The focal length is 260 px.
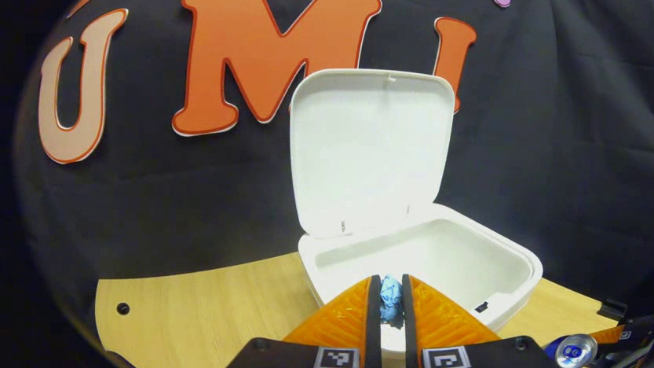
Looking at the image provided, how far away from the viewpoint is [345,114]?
0.223 meters

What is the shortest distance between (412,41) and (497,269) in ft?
1.680

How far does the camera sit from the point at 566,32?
31.5 centimetres

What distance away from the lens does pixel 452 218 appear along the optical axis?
279 millimetres

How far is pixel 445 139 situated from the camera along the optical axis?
27.0 centimetres

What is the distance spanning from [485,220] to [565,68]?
63.0 centimetres

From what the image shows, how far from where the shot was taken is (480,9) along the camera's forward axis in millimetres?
431

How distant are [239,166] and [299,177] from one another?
243 mm

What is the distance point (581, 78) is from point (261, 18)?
763mm

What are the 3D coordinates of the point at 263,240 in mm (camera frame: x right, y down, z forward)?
(-148, 142, 546)

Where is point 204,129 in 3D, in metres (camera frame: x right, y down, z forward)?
(-0.208, -0.095, 0.375)

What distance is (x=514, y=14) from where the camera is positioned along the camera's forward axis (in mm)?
432

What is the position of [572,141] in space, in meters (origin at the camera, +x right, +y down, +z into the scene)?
(0.651, -0.123, 0.427)

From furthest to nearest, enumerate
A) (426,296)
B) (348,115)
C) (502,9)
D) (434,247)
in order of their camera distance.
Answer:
(502,9) > (434,247) > (348,115) > (426,296)

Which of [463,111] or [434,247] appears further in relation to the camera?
[463,111]

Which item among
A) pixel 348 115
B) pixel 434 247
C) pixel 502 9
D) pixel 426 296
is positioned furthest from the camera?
pixel 502 9

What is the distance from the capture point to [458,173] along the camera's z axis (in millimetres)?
703

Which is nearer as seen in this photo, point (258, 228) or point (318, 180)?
point (318, 180)

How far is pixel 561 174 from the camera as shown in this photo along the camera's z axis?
19.13 inches

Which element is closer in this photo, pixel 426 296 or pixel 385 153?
pixel 426 296

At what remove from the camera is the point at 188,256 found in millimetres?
489

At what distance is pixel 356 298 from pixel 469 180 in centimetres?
75.5

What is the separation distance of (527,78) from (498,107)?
155 mm
